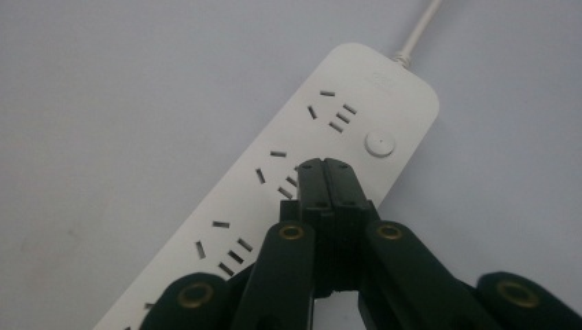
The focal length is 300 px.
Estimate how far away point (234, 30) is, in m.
0.205
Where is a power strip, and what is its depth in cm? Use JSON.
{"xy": [288, 186], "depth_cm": 14.0}
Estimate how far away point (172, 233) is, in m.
0.162
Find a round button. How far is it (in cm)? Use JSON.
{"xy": [379, 143], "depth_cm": 14.7}
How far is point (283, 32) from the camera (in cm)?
20.6
